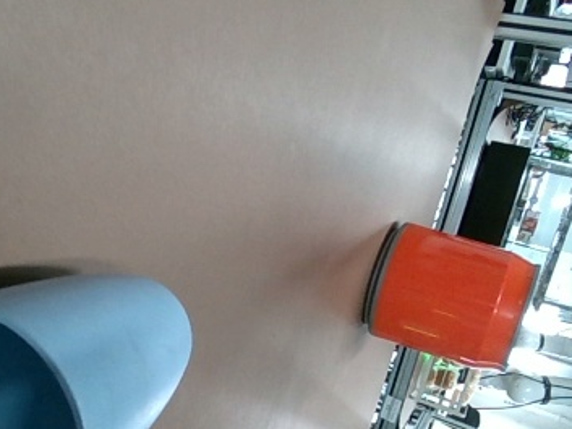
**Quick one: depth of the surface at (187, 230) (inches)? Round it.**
About 14 in

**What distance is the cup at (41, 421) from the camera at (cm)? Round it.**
About 22 cm

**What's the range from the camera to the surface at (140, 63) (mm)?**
About 279 mm

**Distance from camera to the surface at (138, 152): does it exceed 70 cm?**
No

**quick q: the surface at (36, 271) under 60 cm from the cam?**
Yes

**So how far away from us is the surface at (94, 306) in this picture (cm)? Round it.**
About 21 cm

